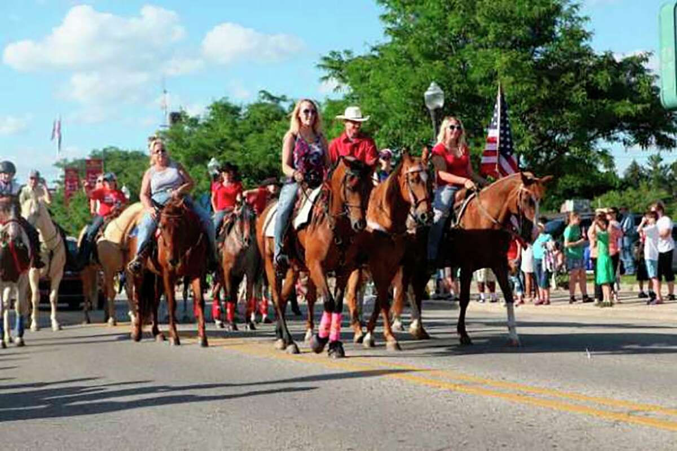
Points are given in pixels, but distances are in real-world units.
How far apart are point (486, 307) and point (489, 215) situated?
11.6 m

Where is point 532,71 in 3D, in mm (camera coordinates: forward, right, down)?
(37750, 6878, -5431)

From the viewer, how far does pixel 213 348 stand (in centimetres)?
1402

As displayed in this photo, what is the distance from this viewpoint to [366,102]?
4203cm

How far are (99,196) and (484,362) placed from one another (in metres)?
11.4

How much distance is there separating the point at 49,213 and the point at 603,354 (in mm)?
11148

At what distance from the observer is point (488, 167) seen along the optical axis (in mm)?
28781

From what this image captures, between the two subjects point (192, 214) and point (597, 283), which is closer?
point (192, 214)

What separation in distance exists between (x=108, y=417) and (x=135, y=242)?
744 cm

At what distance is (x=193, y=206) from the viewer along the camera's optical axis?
1490 centimetres

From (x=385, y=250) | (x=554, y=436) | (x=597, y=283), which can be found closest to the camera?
(x=554, y=436)

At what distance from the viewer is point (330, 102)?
4825 centimetres

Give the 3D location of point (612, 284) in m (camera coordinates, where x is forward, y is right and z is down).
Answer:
(23.14, 5.94, 1.27)

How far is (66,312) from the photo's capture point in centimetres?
2845

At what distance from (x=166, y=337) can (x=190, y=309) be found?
10154mm

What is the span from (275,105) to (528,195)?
187 ft

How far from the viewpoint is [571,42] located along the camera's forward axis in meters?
38.5

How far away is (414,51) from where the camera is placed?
3938 cm

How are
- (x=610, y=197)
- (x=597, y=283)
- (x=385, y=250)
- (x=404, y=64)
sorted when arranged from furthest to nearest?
(x=610, y=197) → (x=404, y=64) → (x=597, y=283) → (x=385, y=250)

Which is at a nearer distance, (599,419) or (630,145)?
(599,419)

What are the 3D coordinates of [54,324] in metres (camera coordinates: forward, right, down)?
(19.55, -5.21, 1.82)

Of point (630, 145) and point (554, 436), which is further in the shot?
point (630, 145)

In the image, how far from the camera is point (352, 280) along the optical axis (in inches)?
560
